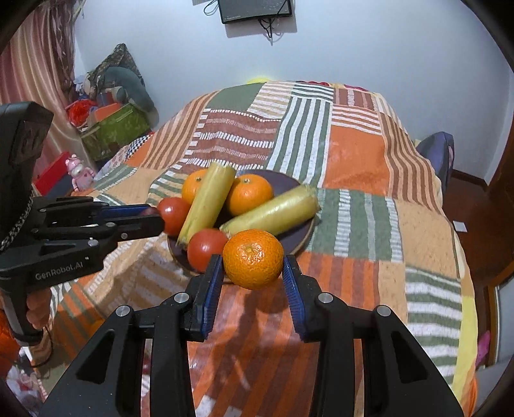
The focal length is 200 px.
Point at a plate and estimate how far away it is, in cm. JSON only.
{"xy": [293, 239], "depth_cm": 20.6}
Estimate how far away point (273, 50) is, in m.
0.851
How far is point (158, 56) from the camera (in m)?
0.961
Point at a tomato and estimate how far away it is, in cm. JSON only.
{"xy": [208, 242], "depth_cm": 18.5}
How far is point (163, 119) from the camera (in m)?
1.377
